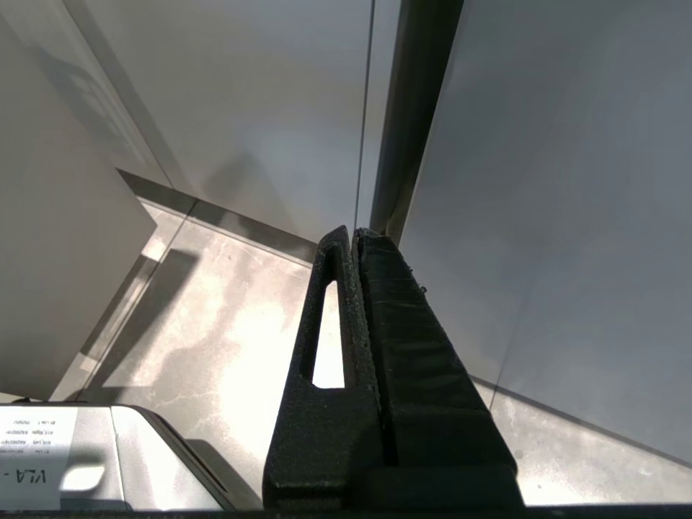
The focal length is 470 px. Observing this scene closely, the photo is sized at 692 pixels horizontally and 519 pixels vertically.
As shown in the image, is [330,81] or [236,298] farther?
[236,298]

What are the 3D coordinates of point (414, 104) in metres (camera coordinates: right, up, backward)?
(0.061, 0.139, -0.421)

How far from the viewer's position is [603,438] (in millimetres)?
741

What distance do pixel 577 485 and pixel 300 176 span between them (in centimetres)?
62.6

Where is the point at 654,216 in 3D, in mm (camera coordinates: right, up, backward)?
(180, 25, -281)

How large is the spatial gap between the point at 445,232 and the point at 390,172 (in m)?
0.155

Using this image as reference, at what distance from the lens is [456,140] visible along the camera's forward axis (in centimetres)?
28.6

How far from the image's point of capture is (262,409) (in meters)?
0.738

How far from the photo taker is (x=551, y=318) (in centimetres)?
45.8

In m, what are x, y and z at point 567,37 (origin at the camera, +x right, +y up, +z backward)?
(0.095, 0.095, -0.204)

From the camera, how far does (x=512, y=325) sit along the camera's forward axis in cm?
50.9

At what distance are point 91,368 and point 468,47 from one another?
0.776 m

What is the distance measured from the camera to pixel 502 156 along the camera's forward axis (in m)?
0.282

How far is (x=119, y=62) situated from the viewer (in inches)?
19.60

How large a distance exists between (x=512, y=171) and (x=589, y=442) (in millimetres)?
629

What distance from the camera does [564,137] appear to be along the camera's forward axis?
25.2 cm

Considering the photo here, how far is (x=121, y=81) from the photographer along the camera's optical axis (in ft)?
1.749

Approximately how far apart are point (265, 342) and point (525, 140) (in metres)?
0.608

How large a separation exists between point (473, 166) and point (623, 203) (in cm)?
8.8

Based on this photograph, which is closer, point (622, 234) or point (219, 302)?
point (622, 234)

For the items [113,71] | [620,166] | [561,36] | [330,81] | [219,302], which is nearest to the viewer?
[561,36]

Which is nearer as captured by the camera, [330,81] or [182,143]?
[330,81]

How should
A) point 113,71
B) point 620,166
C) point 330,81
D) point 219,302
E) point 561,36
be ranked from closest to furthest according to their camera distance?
point 561,36 < point 620,166 < point 330,81 < point 113,71 < point 219,302
